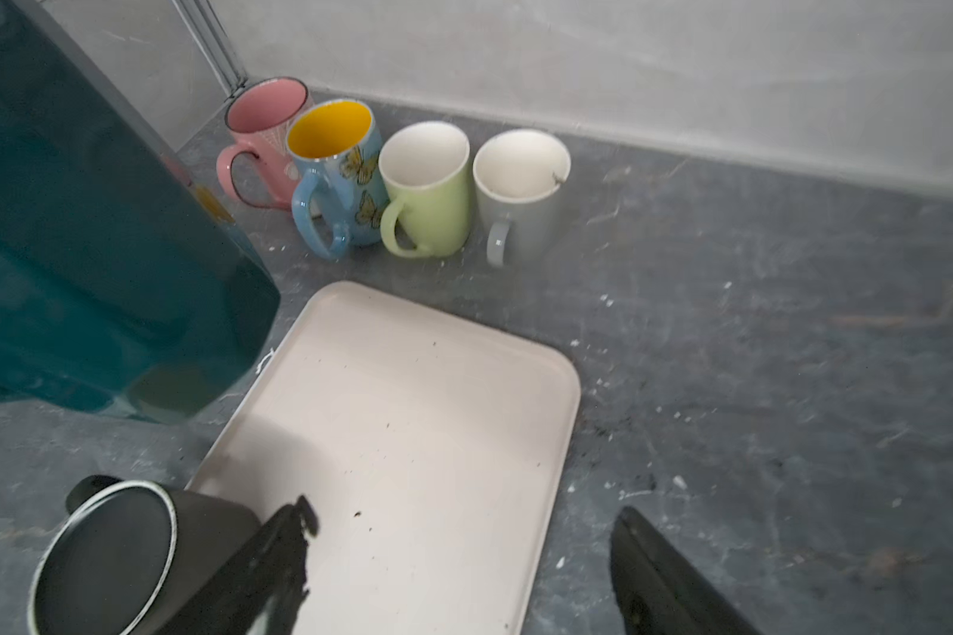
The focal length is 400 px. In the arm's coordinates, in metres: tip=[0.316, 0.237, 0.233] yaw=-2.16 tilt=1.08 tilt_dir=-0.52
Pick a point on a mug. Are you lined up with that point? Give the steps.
Mug: at (67, 215)
Where the gripper would land if it went straight down: (495, 569)
Error right in the picture ≈ -0.092 m
Error up in the picture ≈ 0.061 m
Picture right, in the arm's axes = (cos(yaw), sin(yaw)) = (cos(-2.16), sin(-2.16)) = (-0.556, -0.831)
Picture up, in the arm's axes = (-sin(yaw), cos(yaw)) = (0.831, -0.556)
Move = error right × picture right + error up × picture up = -0.092 × (-0.556, -0.831) + 0.061 × (0.831, -0.556) = (0.102, 0.043) m
New position = tip + move = (0.316, 0.237) + (0.102, 0.043) = (0.418, 0.280) m
Distance to move = √(0.102² + 0.043²) = 0.111 m
Lined up (within 0.02 m)? 0.111 ≥ 0.02, so no
